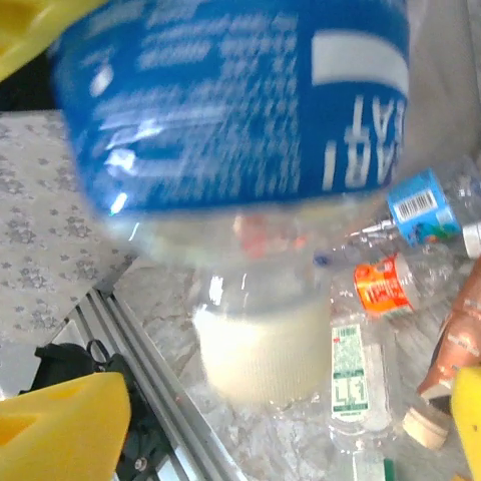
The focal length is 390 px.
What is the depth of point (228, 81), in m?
0.051
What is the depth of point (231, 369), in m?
0.082
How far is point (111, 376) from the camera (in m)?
0.087
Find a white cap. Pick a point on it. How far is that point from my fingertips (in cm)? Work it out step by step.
Where the fingertips would meet: at (290, 389), depth ≈ 9.3 cm
White cap: at (419, 426), depth ≈ 29.8 cm
Forward = object depth - fingertip depth = 29.8 - 9.3 = 20.5 cm
Right of the fingertips ≈ 10.1 cm
Down from the fingertips ≈ 10.7 cm
Straight-line distance = √(forward² + right² + down²) = √(20.5² + 10.1² + 10.7²) = 25.2 cm
